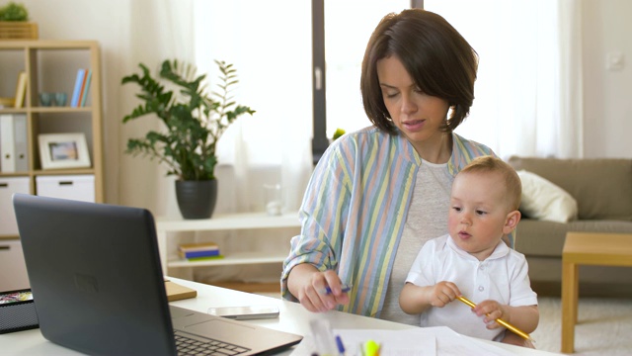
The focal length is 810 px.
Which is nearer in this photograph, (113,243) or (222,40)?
(113,243)

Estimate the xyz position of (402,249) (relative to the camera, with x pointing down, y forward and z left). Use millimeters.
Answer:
(161, 1835, -195)

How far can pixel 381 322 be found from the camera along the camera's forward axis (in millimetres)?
1493

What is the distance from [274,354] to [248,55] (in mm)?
3999

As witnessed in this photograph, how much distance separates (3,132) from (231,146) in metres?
1.37

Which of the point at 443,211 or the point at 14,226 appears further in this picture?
the point at 14,226

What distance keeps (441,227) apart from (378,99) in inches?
12.9

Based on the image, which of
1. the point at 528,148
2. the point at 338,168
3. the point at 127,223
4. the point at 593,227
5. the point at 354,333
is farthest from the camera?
the point at 528,148

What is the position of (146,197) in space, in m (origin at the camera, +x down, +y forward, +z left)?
(0.12, 5.11, 1.06)

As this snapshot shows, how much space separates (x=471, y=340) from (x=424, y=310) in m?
0.38

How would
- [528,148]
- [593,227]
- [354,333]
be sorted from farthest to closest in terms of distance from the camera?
[528,148] → [593,227] → [354,333]

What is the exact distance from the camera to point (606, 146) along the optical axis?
5.43 m

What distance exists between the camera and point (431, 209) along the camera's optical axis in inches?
74.0

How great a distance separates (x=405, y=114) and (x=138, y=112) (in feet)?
9.96

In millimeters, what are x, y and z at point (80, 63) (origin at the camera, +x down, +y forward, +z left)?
(-704, 5031, 1454)

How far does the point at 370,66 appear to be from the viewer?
1794mm

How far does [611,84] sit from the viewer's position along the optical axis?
538 cm

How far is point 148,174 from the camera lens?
5.11 m

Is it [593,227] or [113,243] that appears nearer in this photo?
[113,243]

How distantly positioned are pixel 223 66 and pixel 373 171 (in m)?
3.42

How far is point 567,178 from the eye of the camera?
5051 millimetres

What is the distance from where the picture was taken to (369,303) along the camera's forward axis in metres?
1.80

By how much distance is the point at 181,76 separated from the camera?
4.83 meters
